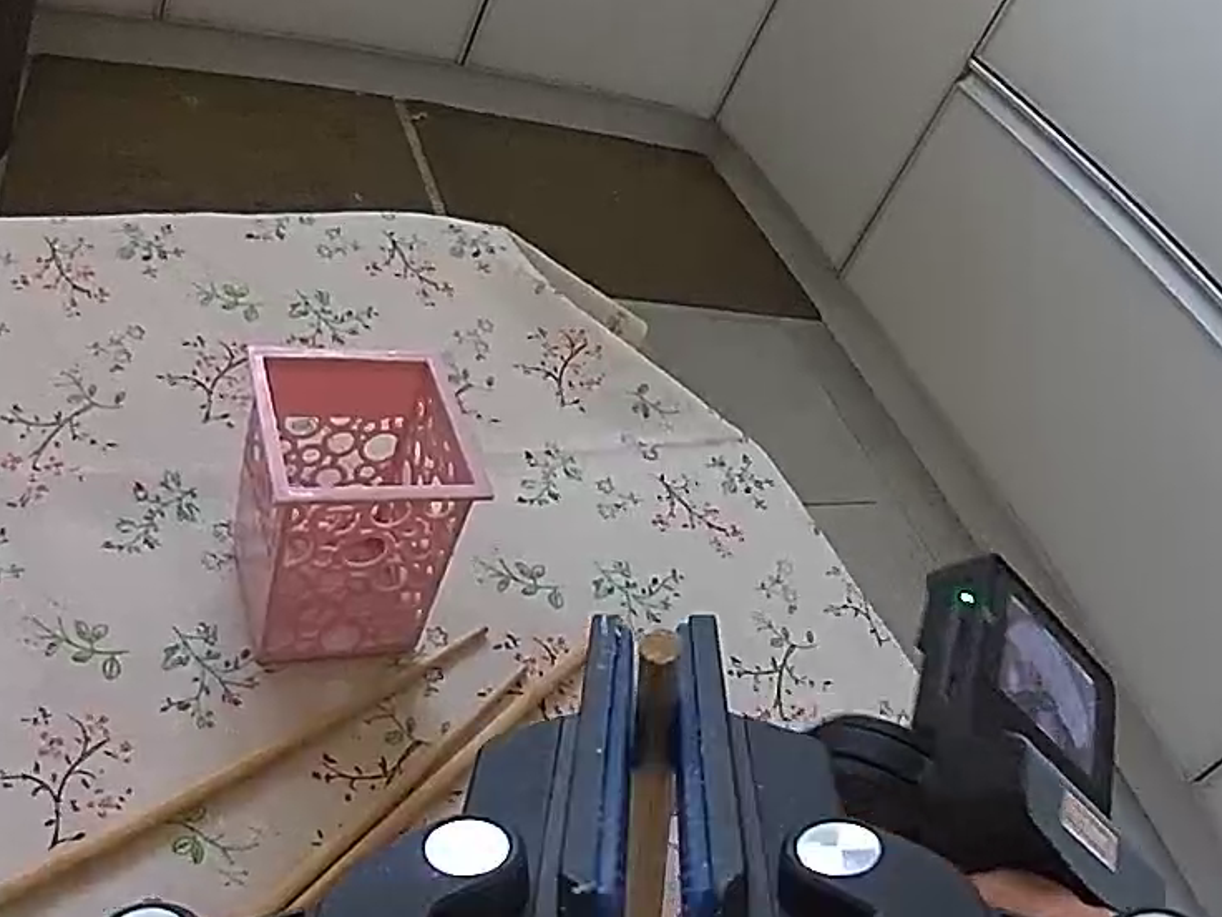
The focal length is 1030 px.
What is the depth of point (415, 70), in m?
1.283
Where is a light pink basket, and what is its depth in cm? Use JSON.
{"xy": [361, 522], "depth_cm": 33.8}
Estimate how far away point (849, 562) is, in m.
1.002
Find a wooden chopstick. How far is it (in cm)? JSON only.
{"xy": [65, 861], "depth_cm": 27.3}
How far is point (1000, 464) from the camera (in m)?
1.047
